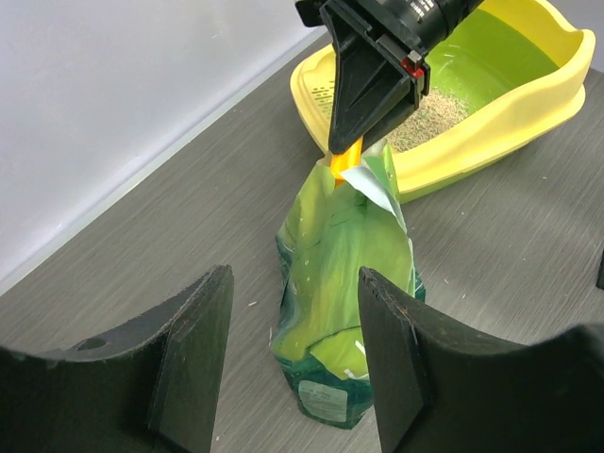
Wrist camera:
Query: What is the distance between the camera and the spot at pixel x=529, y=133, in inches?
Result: 18.0 inches
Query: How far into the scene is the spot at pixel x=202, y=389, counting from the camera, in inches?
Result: 4.1 inches
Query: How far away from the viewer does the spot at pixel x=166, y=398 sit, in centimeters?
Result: 7.6 centimeters
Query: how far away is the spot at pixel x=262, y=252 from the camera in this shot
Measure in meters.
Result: 0.514 meters
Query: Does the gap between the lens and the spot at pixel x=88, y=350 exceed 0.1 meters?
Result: no
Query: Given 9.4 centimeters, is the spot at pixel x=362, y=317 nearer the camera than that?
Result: no
